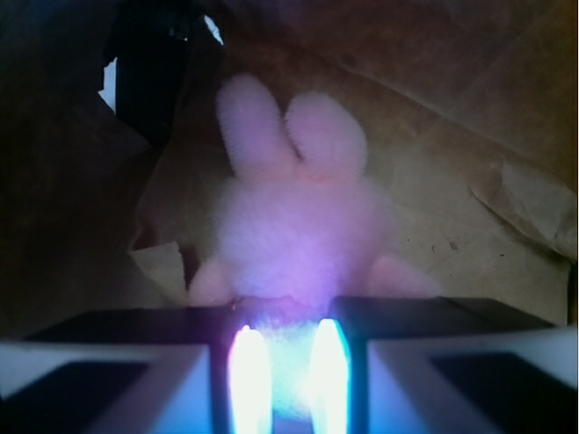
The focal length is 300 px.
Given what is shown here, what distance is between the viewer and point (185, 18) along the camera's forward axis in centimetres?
8.1

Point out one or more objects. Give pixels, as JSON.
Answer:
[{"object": "pink bunny", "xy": [294, 226]}]
